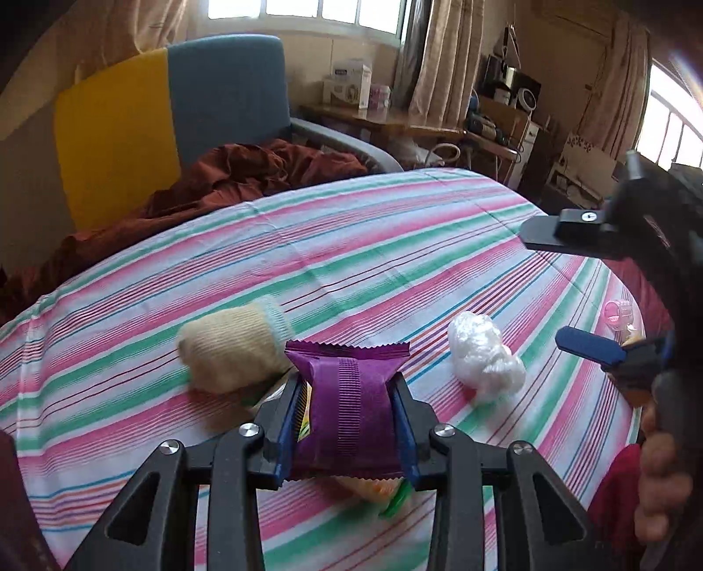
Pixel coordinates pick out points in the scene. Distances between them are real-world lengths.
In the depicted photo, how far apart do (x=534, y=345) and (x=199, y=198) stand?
0.504 meters

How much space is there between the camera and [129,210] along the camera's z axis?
0.562 meters

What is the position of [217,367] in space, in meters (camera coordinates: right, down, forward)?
(-0.075, 0.036, 0.144)

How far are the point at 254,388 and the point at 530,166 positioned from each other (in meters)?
2.649

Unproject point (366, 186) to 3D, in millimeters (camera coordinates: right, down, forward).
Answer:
(32, -183, 387)

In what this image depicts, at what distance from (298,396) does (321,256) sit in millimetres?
188

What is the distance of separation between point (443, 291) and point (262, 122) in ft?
2.580

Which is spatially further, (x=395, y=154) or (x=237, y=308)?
(x=395, y=154)

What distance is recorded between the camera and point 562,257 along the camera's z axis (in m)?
0.342

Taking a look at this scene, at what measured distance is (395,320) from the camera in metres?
0.221

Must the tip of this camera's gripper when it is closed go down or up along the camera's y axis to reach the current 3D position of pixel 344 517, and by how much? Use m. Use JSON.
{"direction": "down", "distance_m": 0.085}

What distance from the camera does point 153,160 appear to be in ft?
1.755

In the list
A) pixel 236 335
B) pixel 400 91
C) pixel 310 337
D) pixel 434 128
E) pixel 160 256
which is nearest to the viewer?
pixel 236 335

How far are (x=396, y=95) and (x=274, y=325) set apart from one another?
1.583 m

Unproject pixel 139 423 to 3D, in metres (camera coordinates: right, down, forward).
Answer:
(-0.143, 0.081, 0.133)

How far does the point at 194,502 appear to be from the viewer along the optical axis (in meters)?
0.056

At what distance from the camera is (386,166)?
1.757 feet

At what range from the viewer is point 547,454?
14.1 cm

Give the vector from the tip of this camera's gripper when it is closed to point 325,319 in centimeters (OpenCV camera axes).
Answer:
(-1.6, -2.4, 8.4)

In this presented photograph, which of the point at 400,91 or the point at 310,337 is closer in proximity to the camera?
the point at 310,337

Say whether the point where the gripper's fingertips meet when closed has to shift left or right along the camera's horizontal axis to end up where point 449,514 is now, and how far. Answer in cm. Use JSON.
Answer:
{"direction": "right", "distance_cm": 2.3}

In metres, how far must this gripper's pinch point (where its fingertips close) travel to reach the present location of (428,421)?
0.058

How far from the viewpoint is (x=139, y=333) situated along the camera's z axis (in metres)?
0.179

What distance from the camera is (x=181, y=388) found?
0.158 meters

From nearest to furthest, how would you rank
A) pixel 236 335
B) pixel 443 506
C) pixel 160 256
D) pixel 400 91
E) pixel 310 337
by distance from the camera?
pixel 443 506
pixel 236 335
pixel 310 337
pixel 160 256
pixel 400 91

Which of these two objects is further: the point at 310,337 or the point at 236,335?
the point at 310,337
